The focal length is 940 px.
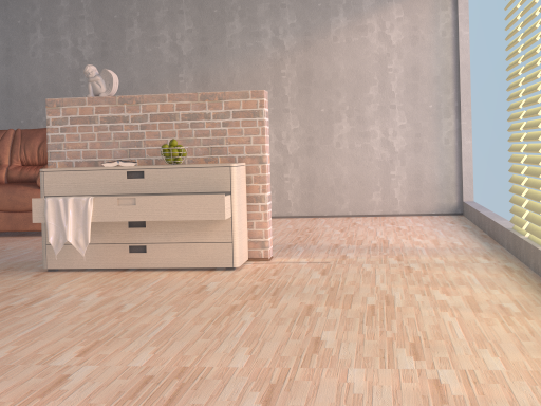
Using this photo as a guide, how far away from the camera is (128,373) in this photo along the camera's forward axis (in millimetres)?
2915

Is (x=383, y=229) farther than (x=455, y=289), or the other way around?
(x=383, y=229)

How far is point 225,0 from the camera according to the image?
9410 millimetres

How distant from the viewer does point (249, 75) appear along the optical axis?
943 centimetres

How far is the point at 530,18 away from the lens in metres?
5.03

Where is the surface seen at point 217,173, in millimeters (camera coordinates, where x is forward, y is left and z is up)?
(5356, 307, 167)

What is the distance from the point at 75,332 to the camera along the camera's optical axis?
361 centimetres

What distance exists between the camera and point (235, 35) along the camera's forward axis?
9.41 meters

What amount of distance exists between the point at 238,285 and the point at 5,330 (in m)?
1.41

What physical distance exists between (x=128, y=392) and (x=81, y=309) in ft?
5.01

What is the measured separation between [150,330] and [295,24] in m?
6.20

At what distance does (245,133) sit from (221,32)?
389 centimetres

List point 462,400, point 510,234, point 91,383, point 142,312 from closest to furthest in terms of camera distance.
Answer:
point 462,400 → point 91,383 → point 142,312 → point 510,234

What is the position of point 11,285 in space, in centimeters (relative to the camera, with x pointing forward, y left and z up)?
(495, 138, -44)

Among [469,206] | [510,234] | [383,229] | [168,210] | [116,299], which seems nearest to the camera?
[116,299]

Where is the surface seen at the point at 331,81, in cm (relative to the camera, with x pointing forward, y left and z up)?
(933, -60, 120)

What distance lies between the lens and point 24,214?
7965mm

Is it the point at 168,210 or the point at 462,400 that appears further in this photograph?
the point at 168,210

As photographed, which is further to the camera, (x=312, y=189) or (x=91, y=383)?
(x=312, y=189)

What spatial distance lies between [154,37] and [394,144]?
2.66 m

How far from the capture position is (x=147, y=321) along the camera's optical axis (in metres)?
3.80

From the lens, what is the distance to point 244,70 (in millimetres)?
9425

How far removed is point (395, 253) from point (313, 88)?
142 inches
